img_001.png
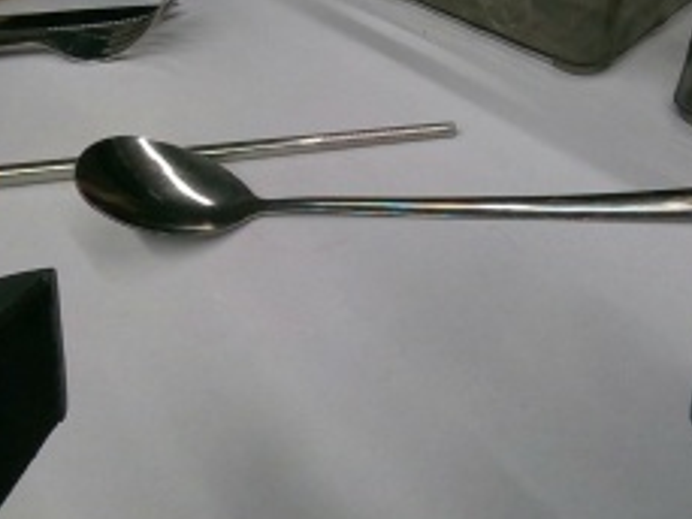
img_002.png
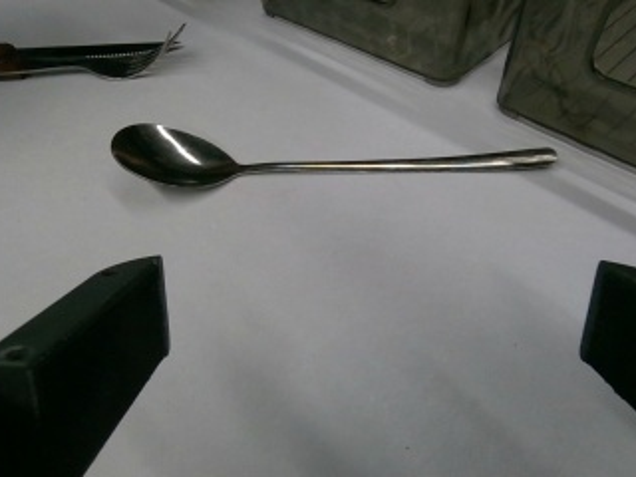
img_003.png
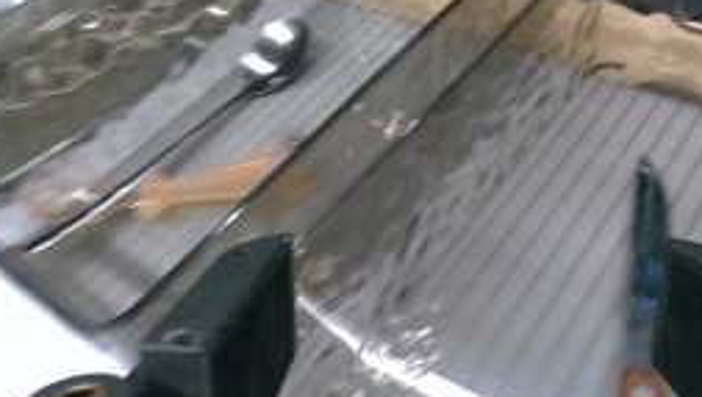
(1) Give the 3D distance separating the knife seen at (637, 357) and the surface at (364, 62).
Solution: roughly 0.214 m
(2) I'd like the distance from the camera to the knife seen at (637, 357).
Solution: roughly 0.198 m
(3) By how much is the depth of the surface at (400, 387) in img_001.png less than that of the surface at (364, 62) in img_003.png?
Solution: 0.194 m
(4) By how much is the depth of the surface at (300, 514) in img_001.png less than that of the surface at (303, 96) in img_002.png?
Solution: 0.089 m
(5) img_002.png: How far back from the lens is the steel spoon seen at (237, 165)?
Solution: roughly 0.190 m
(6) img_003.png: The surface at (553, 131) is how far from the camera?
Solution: roughly 0.278 m
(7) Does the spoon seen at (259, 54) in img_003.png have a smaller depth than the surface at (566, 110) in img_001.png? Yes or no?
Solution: no
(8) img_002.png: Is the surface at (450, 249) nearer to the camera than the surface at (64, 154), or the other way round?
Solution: the surface at (450, 249)
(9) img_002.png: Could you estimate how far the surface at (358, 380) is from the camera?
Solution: roughly 0.127 m
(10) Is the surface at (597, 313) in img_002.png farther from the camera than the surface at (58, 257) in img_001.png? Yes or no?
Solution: no
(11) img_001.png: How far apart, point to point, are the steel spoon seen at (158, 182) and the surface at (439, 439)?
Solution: roughly 0.102 m
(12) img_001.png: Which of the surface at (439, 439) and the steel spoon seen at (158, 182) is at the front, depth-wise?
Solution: the surface at (439, 439)
